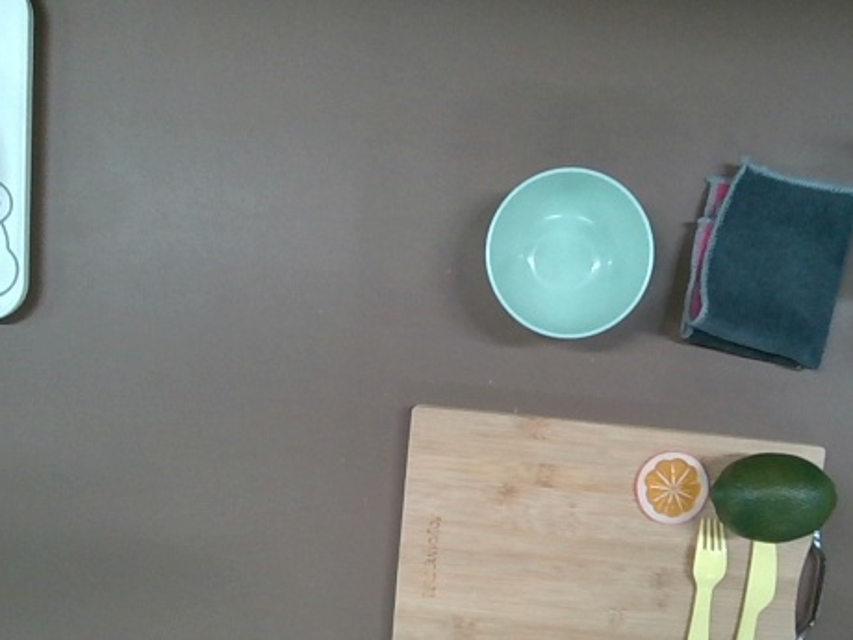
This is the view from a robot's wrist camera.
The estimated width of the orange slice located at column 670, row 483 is 5.6 cm.
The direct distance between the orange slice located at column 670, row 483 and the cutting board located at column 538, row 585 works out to 13.4 cm.
